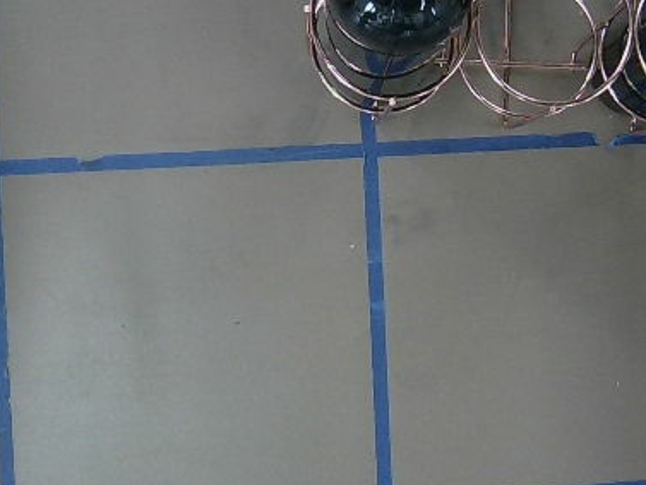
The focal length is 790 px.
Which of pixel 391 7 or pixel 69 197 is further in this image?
pixel 69 197

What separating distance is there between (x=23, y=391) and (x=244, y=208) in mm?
185

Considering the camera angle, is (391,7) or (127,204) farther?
(127,204)

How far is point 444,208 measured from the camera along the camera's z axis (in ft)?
1.724

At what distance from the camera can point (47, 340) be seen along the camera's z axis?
532 mm

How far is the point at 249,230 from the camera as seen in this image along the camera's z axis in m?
0.528

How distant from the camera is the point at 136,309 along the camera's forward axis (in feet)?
1.741

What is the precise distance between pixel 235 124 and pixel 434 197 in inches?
5.52

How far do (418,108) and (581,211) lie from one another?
13.1 centimetres

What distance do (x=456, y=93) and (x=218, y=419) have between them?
0.267m

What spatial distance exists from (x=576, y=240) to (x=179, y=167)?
0.885 ft

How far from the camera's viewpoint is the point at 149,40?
0.523 m

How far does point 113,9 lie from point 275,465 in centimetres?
31.7

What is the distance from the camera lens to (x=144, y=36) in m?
0.522

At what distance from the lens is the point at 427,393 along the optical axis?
0.531 m

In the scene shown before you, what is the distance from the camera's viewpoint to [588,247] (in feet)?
1.724

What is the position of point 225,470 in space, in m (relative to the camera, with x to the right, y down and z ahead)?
(-0.064, 0.150, 0.535)

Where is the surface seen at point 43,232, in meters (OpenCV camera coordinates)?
(-0.180, -0.007, 0.529)

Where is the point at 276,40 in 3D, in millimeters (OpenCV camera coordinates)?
(-30, -134, 522)

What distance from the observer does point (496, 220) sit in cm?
52.5

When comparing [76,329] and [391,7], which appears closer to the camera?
[391,7]
